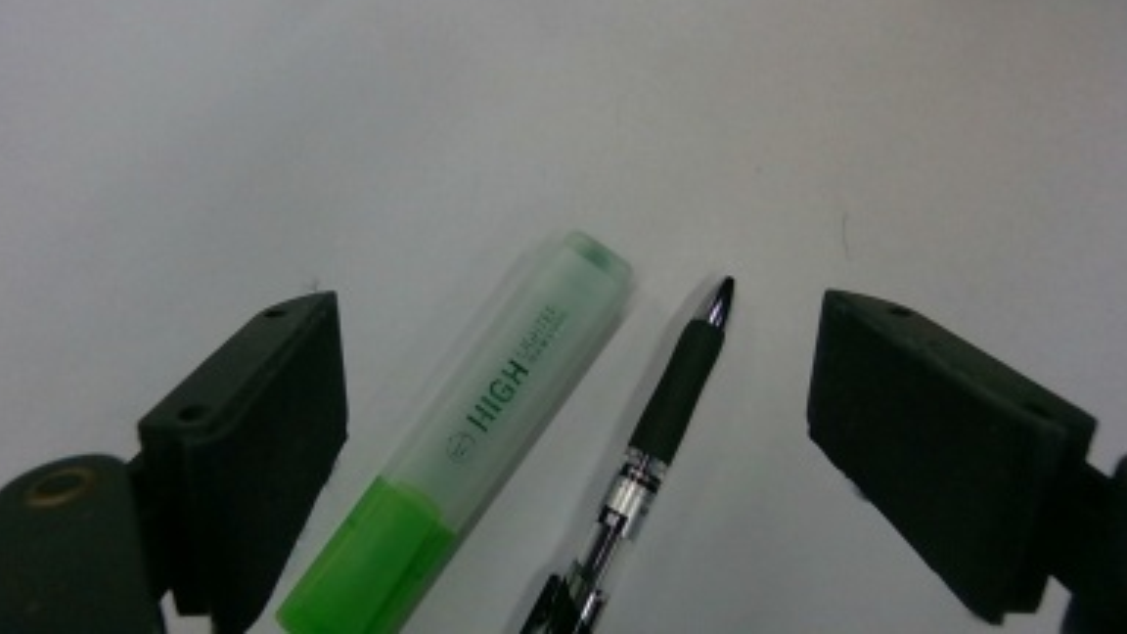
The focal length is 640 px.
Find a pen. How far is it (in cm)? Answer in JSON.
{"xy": [567, 606], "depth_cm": 15.3}
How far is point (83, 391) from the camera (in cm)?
16.7
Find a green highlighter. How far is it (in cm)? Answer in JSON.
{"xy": [388, 553], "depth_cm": 14.8}
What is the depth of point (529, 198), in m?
0.188
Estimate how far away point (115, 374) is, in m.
0.169
